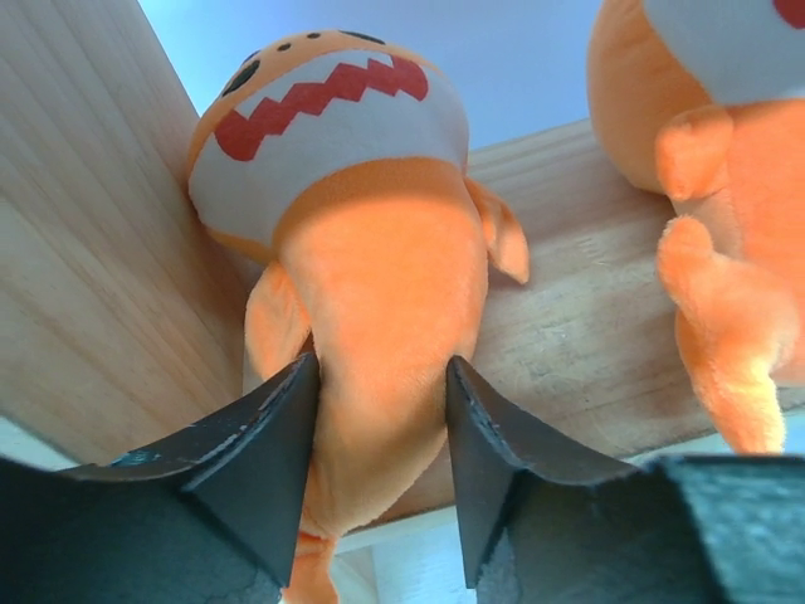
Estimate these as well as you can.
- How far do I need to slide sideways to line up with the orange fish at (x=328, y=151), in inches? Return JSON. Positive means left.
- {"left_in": 0.8}
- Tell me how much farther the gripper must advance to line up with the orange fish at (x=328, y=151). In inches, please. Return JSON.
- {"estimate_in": 2.5}
